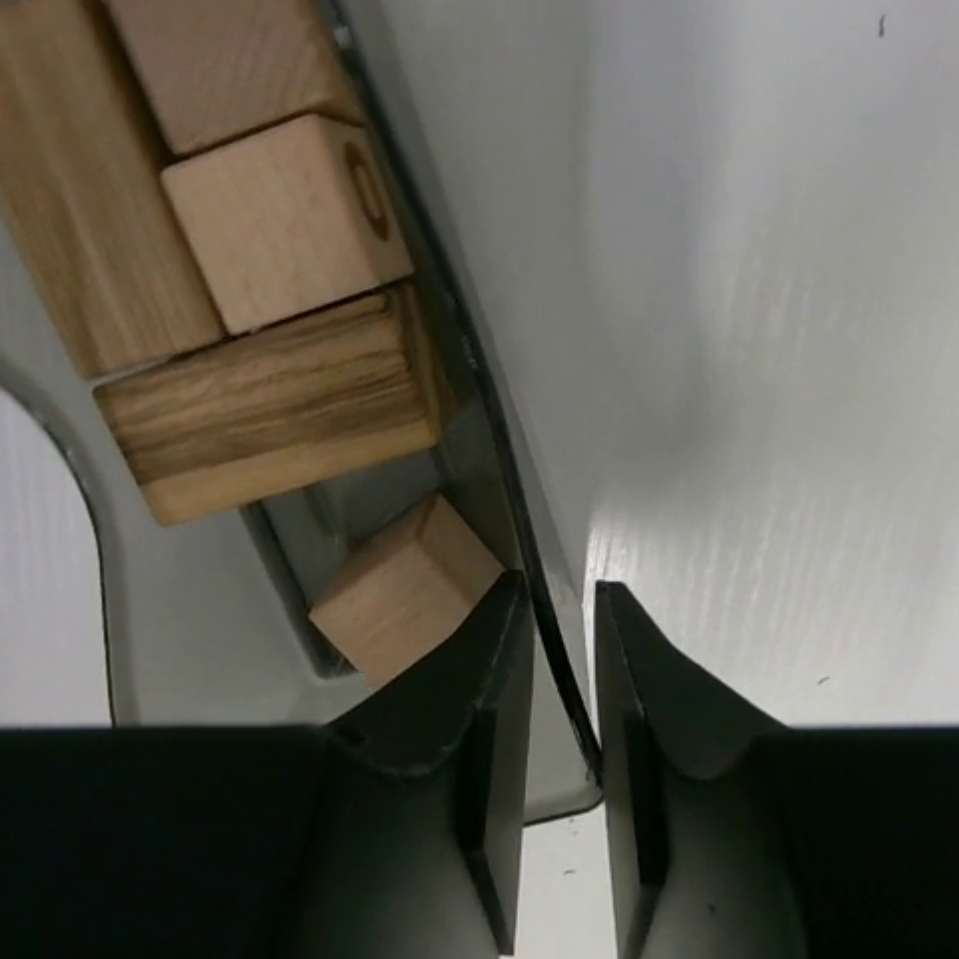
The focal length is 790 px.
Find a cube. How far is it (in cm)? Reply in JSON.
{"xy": [408, 588], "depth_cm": 16.3}
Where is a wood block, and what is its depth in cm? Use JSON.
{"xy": [34, 80], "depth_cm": 11.6}
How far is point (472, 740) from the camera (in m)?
0.076
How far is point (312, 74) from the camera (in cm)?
11.5
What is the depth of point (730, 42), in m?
0.153
